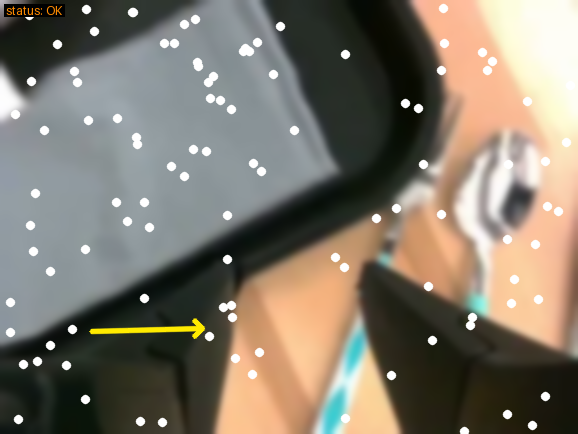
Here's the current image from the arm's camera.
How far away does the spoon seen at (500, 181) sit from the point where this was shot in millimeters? 205 mm
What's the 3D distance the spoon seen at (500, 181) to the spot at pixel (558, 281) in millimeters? 63 mm
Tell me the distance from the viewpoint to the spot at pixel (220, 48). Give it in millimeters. 223 mm
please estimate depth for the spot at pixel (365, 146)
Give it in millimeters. 219 mm
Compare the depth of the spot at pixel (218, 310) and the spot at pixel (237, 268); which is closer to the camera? the spot at pixel (218, 310)
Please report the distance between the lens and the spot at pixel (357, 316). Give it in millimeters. 216 mm
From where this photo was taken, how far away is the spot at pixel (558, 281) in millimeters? 213 mm
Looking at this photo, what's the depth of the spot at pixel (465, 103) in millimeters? 217 mm
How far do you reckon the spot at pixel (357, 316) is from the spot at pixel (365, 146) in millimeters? 93 mm
